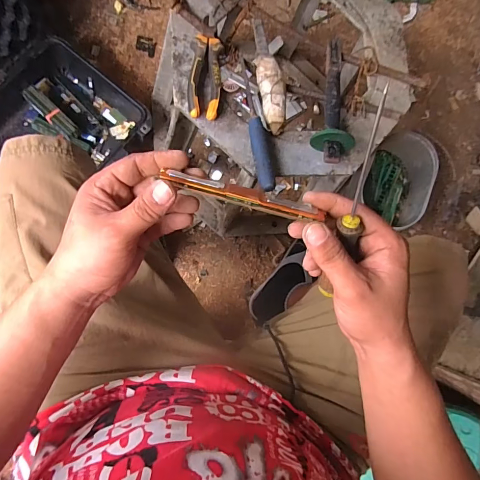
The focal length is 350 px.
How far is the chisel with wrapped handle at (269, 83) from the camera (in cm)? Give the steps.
Edge pixels: (256, 18), (279, 133)
True span across the view ≈ 18.4 cm
Span in pixels = √((279 - 256)² + (133 - 18)²) = 117 px
Distance from the camera = focal length × true span / span in pixels = 350 × 18.4 / 117 = 55.0 cm
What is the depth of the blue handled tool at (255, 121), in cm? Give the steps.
Edge pixels: (242, 57), (266, 191)
True span across the view ≈ 20.5 cm
Span in pixels = √((266 - 242)² + (191 - 57)²) = 136 px
Distance from the camera = focal length × true span / span in pixels = 350 × 20.5 / 136 = 52.8 cm
